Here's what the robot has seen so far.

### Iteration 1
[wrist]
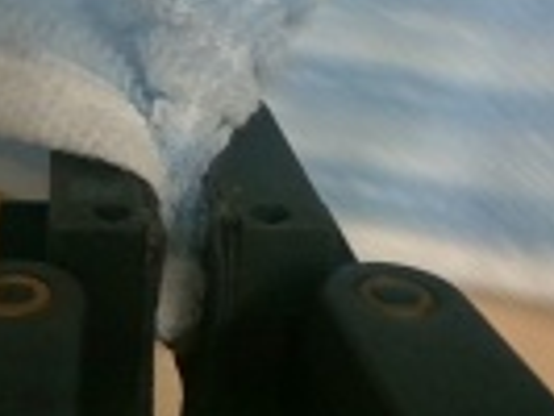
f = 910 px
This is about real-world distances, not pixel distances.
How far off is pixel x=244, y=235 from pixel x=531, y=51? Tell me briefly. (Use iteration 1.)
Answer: About 11.3 cm, straight-line.
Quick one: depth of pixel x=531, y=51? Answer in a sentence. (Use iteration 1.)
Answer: The depth is 18.0 cm.

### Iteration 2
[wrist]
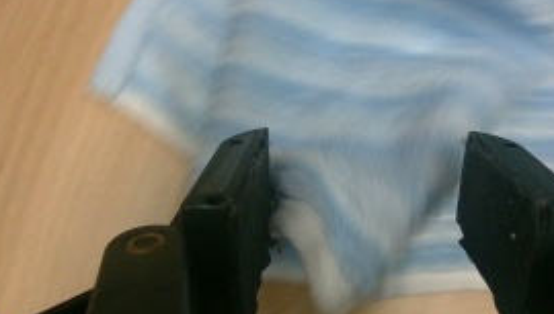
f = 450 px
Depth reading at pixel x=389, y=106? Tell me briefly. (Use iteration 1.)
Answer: Depth: 17.4 cm.
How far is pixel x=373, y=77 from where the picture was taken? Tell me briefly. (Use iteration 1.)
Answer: Around 17.4 cm.
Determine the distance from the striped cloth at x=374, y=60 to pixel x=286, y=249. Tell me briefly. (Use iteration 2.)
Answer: Best guess: 8.0 cm.
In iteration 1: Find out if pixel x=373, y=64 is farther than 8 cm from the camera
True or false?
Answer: True
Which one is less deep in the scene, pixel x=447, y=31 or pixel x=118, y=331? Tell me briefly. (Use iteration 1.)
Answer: Should be pixel x=118, y=331.
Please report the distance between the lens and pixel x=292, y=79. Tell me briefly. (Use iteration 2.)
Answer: Around 17.5 cm.
